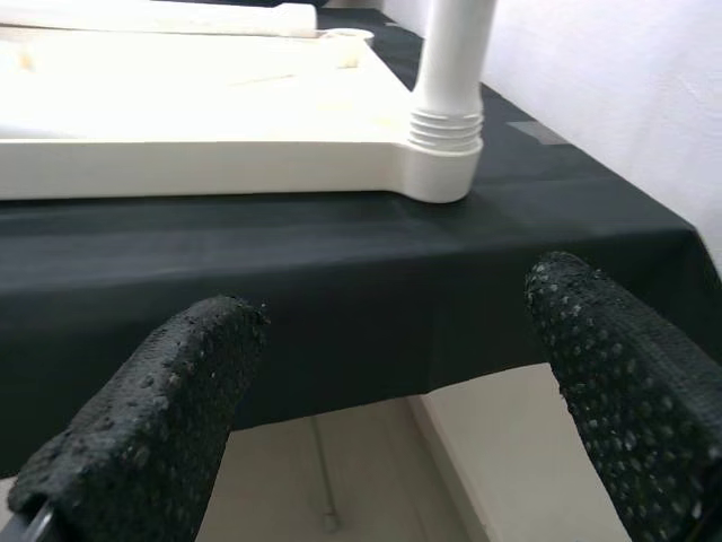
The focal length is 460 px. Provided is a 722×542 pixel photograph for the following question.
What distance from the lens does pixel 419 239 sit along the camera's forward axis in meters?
0.26

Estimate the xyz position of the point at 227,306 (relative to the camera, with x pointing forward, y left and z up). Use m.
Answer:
(0.088, 0.027, -0.007)

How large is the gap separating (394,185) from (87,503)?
258 mm

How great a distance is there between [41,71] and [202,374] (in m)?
0.51

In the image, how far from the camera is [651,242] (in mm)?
300

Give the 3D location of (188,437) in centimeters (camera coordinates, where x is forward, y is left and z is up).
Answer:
(6.7, 2.6, -2.4)

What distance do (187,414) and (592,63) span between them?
0.49 m

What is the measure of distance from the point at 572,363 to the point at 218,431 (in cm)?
6.4

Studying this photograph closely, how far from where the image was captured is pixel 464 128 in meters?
0.27

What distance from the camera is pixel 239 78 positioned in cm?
46.8

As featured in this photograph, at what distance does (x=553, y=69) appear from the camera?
48.8cm

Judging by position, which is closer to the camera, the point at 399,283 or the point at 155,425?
the point at 155,425

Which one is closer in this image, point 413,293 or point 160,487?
point 160,487

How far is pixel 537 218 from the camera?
29.7 cm

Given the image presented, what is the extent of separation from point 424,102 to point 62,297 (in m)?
0.21

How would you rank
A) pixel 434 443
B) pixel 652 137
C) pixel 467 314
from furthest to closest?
pixel 434 443, pixel 652 137, pixel 467 314

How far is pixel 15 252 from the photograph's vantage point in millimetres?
218

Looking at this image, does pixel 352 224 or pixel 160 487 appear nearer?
pixel 160 487

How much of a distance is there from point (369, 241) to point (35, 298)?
0.16 m

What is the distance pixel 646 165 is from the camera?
15.56 inches

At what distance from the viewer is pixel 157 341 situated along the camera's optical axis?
0.239 ft

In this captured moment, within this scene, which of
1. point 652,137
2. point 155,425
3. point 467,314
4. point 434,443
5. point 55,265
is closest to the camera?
point 155,425

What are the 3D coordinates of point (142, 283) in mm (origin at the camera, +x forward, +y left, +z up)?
(215, 106, -6)
